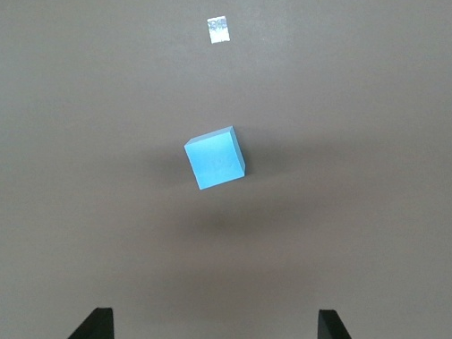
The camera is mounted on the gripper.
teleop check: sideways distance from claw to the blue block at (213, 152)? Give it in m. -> 0.022 m left
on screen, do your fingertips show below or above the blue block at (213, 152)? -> Below
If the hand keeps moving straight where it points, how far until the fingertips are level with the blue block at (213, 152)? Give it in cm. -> Roughly 27.8 cm
